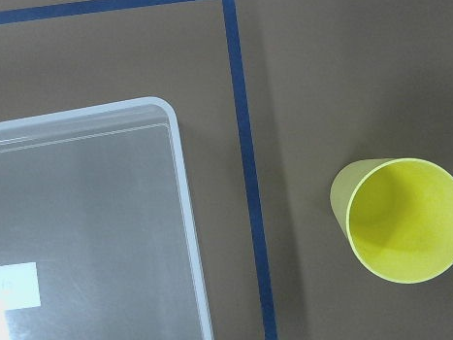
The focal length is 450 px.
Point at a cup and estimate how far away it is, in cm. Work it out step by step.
Location: (404, 220)
Opposite edges: (400, 158), (400, 283)
Size in the image = 283 − 158 = 125 px
Real size ≈ 8.9 cm
Distance = focal length × real size / size in the image = 450 × 8.9 / 125 = 32.0 cm
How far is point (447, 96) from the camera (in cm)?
36.7
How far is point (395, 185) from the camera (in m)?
0.34
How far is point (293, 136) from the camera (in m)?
0.37
